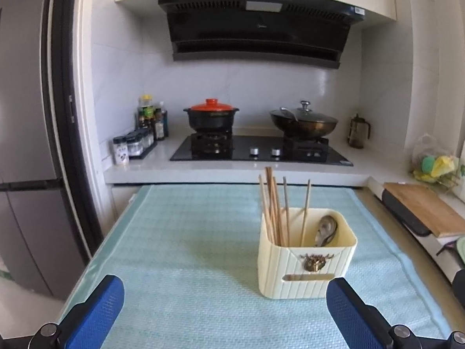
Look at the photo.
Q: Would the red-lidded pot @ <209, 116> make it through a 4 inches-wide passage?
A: no
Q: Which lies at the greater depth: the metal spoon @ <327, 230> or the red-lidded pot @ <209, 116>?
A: the red-lidded pot
